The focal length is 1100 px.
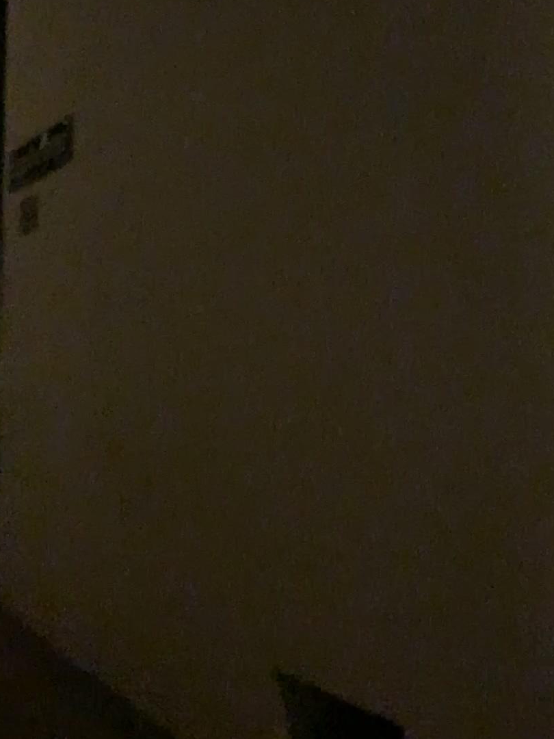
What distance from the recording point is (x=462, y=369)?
2623 mm

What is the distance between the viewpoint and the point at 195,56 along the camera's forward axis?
3919 mm

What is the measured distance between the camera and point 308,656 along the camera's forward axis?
10.5 feet

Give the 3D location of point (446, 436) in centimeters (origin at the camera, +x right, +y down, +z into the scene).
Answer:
(40, 16, 267)

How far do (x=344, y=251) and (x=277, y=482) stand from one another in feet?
2.46

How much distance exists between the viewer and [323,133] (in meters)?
3.17

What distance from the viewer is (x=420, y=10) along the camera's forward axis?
109 inches

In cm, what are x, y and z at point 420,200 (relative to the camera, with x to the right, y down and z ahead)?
(36, -42, 277)

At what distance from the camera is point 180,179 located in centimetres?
400

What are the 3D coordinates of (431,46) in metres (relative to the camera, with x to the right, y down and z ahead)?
(0.38, -0.79, 2.74)

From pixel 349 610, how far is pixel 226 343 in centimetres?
103

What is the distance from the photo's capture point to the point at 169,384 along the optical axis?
401 centimetres

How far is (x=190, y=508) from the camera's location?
385 centimetres

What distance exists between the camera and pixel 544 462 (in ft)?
7.82
